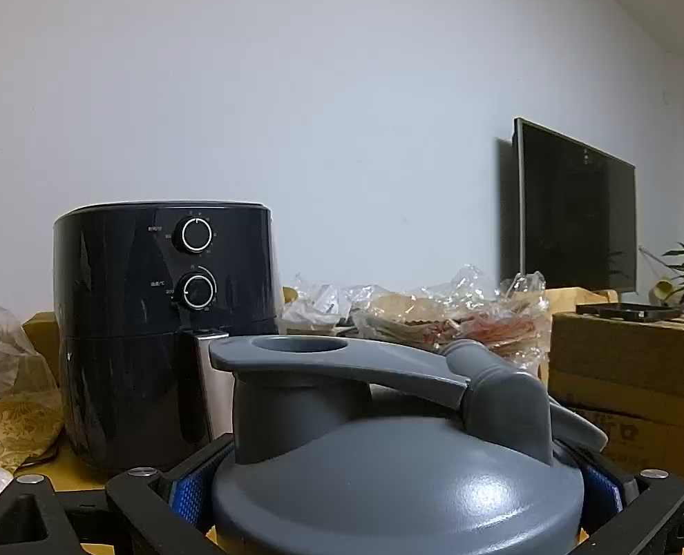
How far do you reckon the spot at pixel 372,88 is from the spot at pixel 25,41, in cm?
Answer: Around 80.0 cm
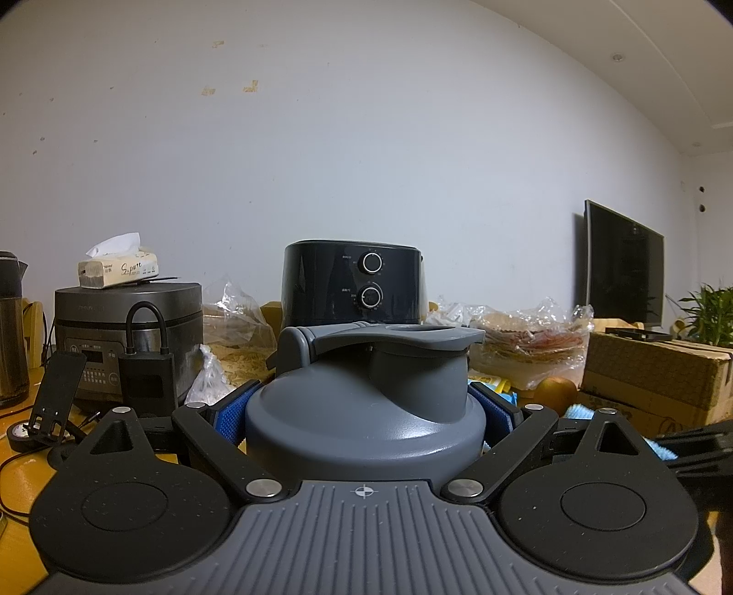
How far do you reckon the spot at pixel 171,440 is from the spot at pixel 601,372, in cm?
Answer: Around 51.2 cm
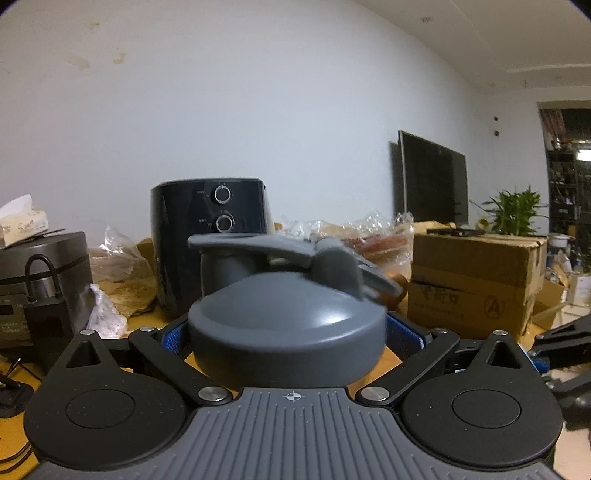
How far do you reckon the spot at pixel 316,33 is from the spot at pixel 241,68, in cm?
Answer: Around 52.5 cm
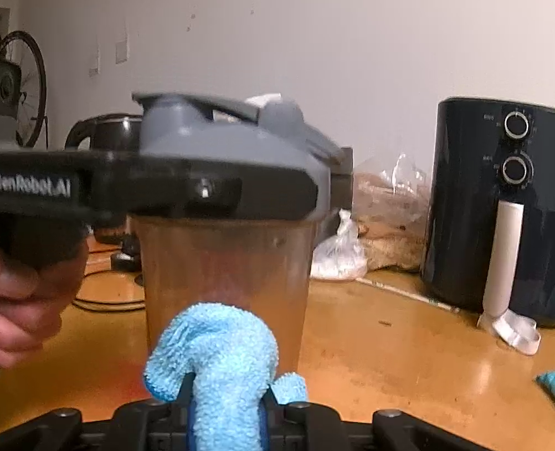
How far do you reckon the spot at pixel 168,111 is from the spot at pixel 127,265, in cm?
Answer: Around 49.5 cm
